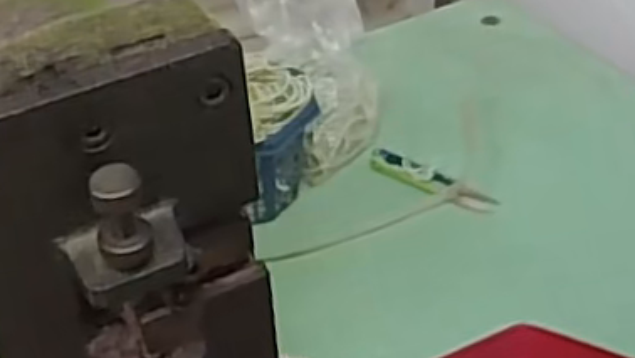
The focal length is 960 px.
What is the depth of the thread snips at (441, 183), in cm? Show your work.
Opposite edges: (371, 155), (494, 208)
Real size ≈ 10.3 cm
Apparent size = √((494 − 371)² + (208 − 155)²) = 134 px
Distance from the camera = focal length × real size ÷ apparent size = 960 × 10.3 ÷ 134 = 73.8 cm
